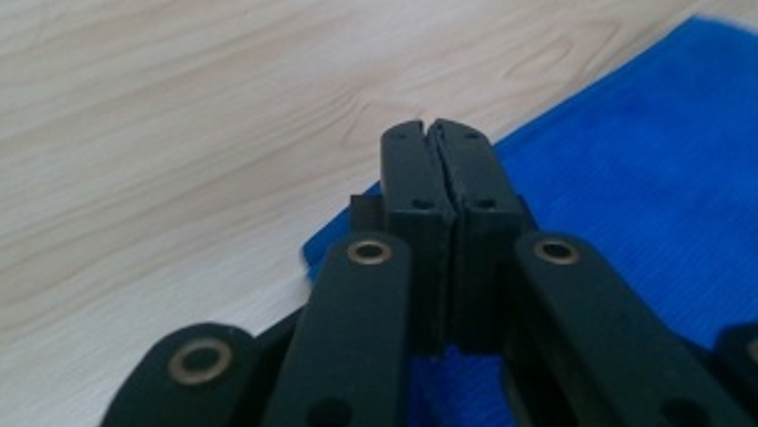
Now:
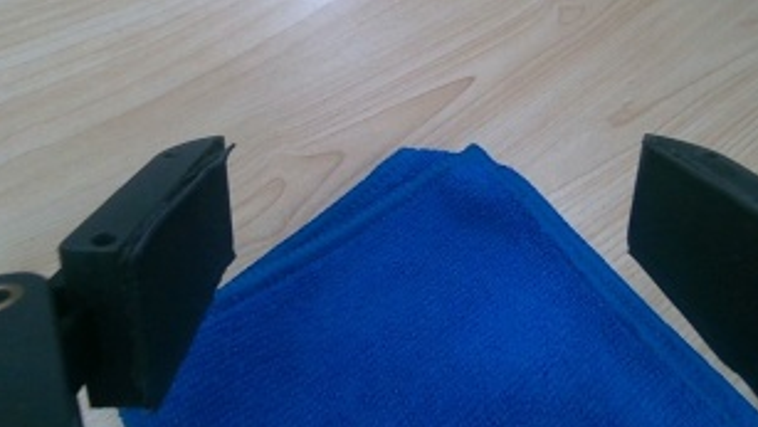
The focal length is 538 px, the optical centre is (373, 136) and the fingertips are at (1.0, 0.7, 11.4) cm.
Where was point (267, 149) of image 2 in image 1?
[549, 13]
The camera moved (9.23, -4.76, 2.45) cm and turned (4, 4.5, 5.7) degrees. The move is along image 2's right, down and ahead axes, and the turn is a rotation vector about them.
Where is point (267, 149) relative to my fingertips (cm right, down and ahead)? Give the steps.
In image 1: (549, 13)
Lens distortion: small
Without the rotation = (549, 13) rotated by (-4, -4.5, -5.7) degrees = (491, 40)
Parallax in x = 491 - 267 = 224 px
Pixels from centre = 491 - 373 = 118 px
Depth = (focal length * move right - pixels from centre * move ahead) / parallax = (538 * 9.23 - 118 * 2.45) / 224 = (4965.74 - 289.1) / 224 = 4676.64 / 224 = 20.9 cm
Right of the camera = (x - centre x) * depth / focal length = (267 - 373) * 20.9 / 538 = -4.1 cm
Down from the camera = (y - centre y) * depth / focal length = (149 - 136) * 20.9 / 538 = 0.5 cm
Offset = (right, down, depth) - fingertips = (-4.1, 0.5, 20.9) - (1.0, 0.7, 11.4) = (-5.1, -0.2, 9.5) cm
Would closing now pinch that exact spot? no
